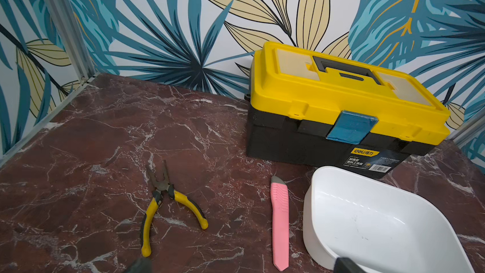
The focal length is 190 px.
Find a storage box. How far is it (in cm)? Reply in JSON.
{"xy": [350, 115], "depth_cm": 31.5}
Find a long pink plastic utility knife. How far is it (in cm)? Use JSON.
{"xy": [279, 189], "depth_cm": 37.2}
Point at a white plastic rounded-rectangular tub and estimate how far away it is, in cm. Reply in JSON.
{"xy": [367, 221], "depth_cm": 37.4}
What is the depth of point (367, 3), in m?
0.43
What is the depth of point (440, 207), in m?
0.44
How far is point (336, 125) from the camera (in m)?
0.33
